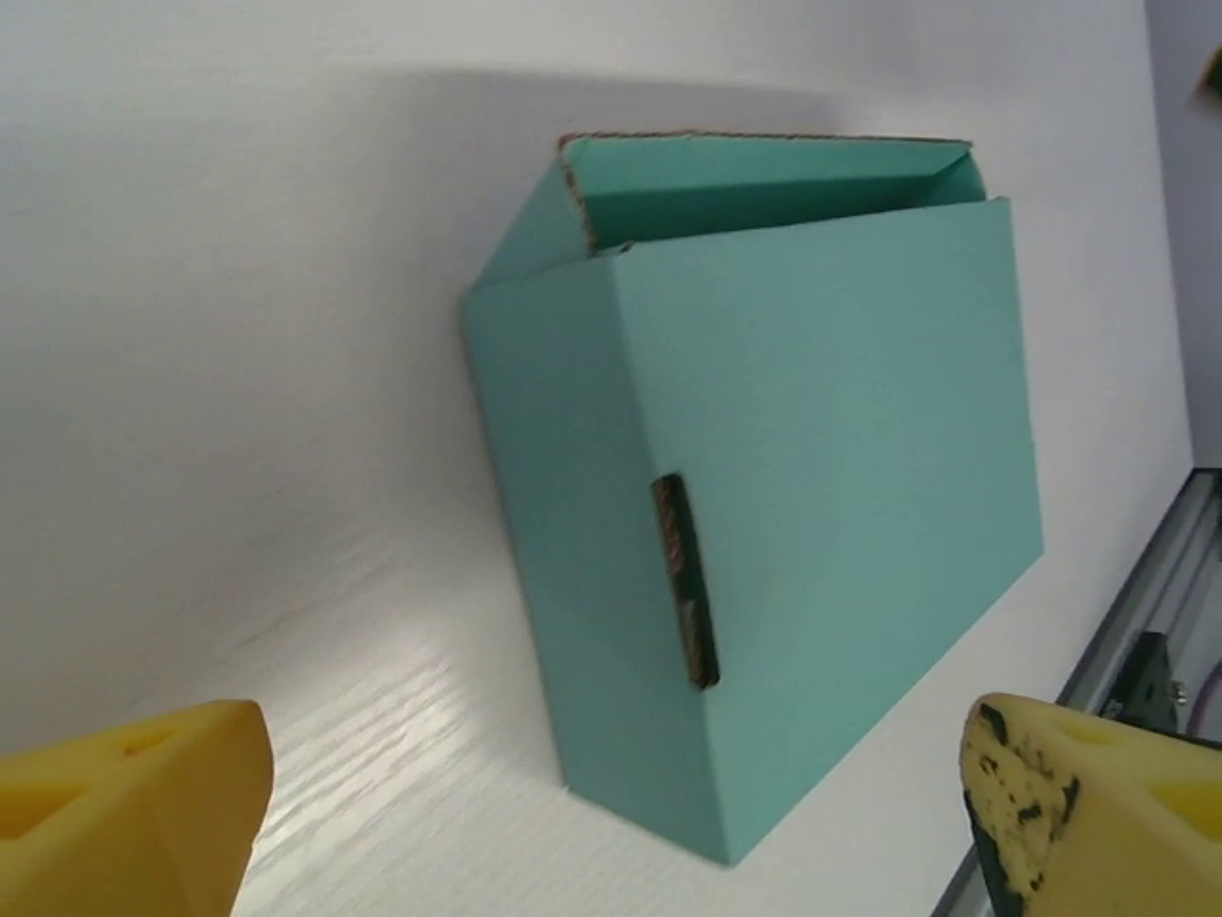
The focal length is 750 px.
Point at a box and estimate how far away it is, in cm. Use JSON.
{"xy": [745, 344], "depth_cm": 12.3}
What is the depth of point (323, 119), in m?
0.12
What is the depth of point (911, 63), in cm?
25.4
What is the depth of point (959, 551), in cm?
17.3
